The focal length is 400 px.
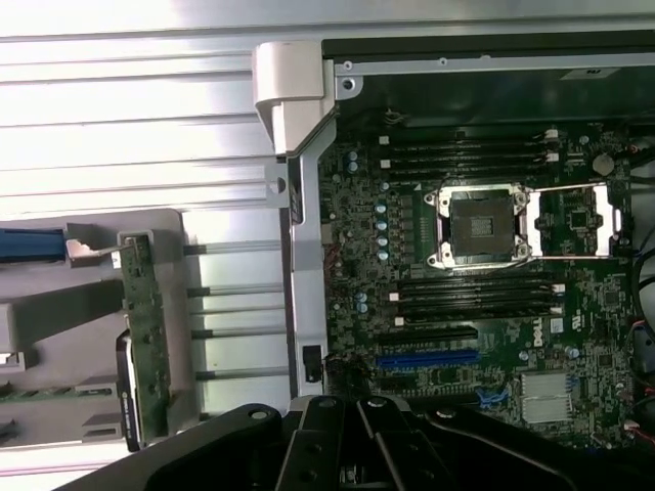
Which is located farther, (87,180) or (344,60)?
(87,180)

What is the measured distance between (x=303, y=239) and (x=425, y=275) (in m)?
0.17

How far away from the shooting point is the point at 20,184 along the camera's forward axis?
0.37 meters

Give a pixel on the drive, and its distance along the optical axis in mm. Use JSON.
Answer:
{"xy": [26, 247], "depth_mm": 288}

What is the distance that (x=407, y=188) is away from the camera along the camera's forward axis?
36.0 cm

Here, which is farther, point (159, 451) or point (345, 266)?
point (345, 266)

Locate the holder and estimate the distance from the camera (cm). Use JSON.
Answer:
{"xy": [56, 318], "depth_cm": 27.3}

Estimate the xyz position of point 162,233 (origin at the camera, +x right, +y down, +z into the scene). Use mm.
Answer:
(-142, -14, 348)

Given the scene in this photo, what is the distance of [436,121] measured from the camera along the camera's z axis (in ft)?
1.12

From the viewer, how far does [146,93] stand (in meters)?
0.37

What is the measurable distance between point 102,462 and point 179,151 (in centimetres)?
30.4

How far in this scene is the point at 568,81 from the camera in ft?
0.82

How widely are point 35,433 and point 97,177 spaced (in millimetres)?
244

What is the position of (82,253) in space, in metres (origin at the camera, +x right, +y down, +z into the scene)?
(-0.152, 0.002, 0.249)

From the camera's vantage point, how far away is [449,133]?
0.36 m

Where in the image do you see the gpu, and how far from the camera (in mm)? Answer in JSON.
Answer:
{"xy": [144, 339], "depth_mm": 311}

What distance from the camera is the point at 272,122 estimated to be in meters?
0.24

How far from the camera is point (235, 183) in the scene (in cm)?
37.4

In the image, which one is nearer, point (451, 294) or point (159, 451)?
point (159, 451)

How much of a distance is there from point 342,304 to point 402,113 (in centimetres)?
16.9
